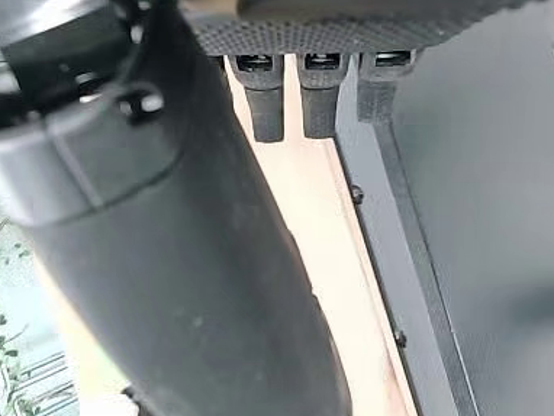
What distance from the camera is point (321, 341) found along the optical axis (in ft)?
0.324

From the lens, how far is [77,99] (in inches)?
2.35

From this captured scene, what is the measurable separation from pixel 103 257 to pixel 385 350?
219 millimetres

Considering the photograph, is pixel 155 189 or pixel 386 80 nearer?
pixel 155 189

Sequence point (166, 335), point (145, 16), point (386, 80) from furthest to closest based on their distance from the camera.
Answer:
1. point (386, 80)
2. point (166, 335)
3. point (145, 16)

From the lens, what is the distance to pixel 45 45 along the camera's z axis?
55mm

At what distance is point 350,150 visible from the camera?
0.254 metres

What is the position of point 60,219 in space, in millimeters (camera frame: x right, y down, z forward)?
(-32, 2, 63)

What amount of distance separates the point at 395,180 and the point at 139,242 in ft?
0.701

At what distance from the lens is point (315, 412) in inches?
4.08

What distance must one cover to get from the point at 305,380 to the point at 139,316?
43 millimetres

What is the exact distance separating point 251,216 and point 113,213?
2.3 centimetres

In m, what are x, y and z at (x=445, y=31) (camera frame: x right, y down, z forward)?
(0.028, -0.030, 0.072)

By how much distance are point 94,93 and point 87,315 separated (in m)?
0.037

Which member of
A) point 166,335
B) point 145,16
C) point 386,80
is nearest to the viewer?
point 145,16

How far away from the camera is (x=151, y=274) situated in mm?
69

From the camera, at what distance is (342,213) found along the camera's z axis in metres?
0.252

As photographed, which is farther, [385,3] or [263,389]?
[263,389]

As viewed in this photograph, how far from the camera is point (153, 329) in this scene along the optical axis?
0.074 metres

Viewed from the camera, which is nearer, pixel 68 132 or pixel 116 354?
pixel 68 132

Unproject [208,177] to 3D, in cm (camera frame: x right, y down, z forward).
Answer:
(-1.1, -0.5, 6.8)

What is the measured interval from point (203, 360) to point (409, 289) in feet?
0.612

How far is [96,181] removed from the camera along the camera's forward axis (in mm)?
61
